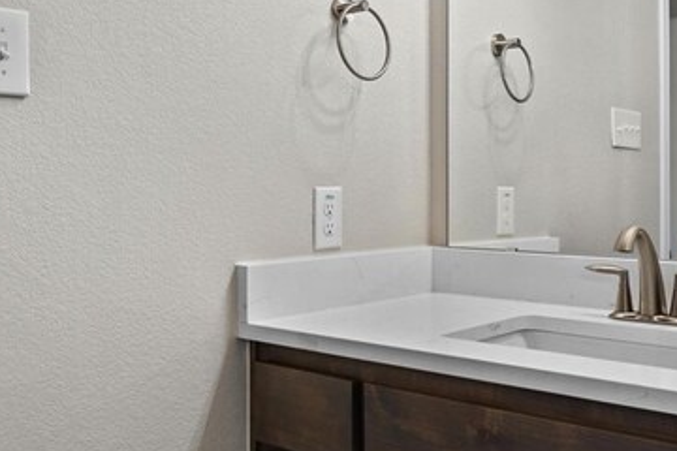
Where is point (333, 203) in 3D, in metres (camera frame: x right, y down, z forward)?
(-0.01, -0.04, 1.58)

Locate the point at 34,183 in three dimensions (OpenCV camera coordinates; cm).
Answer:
(-40, -6, 117)

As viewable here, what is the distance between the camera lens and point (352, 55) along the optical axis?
5.27 ft

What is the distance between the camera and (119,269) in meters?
1.27

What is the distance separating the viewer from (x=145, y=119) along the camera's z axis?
50.7 inches

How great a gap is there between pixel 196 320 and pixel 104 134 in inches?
12.8

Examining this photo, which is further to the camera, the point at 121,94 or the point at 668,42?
the point at 668,42

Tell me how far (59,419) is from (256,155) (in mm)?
508

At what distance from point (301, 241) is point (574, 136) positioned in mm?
551

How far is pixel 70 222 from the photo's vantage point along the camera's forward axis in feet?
3.96

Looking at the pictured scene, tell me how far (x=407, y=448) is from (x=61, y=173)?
59cm

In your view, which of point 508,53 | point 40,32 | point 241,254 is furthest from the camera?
point 508,53

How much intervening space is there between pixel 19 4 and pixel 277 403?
69 centimetres

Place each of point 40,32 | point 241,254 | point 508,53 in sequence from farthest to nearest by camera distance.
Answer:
point 508,53 > point 241,254 > point 40,32

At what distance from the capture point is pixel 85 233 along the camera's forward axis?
1228 mm

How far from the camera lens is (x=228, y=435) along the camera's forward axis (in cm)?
144

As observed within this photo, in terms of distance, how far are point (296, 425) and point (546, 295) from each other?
547 mm

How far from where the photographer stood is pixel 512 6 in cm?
172

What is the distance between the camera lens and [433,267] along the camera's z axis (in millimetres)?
1791

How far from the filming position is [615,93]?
1.57 m

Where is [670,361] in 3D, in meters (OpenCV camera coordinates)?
(0.50, 0.21, 1.33)

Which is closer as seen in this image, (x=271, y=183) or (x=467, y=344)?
(x=467, y=344)

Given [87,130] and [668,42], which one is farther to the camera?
[668,42]
